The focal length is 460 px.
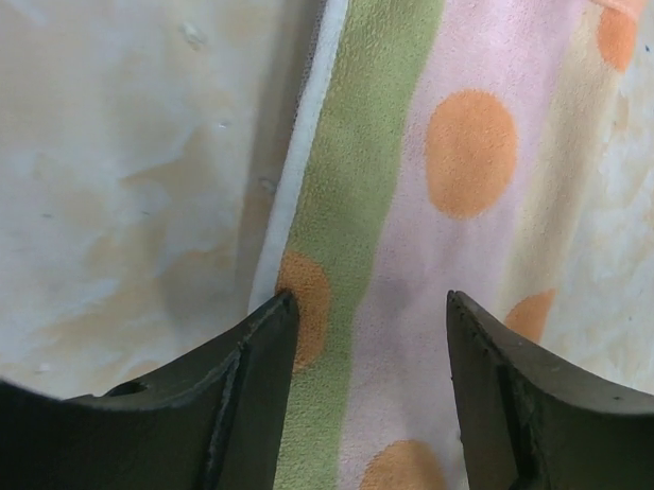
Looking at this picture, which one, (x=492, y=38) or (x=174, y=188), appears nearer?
(x=174, y=188)

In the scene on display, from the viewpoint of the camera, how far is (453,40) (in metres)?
0.16

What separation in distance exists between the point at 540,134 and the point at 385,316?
106 millimetres

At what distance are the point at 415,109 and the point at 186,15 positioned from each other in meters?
0.08

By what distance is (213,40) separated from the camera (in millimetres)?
135

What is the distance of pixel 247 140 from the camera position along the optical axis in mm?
144

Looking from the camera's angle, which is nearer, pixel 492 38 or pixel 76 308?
pixel 76 308

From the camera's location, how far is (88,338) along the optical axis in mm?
134

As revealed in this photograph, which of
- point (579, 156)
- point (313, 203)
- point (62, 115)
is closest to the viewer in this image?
point (62, 115)

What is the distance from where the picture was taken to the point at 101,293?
0.13 metres

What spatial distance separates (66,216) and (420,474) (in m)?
0.17

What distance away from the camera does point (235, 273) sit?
14.9 centimetres

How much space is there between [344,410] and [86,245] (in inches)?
4.07

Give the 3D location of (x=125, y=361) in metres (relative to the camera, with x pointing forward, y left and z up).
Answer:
(0.139, 0.058, -0.034)

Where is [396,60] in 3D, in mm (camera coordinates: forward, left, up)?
(155, -24, 63)

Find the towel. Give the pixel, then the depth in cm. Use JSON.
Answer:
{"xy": [464, 149], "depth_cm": 17.5}

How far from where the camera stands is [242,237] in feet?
0.48

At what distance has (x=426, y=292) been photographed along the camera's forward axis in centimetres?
17.8
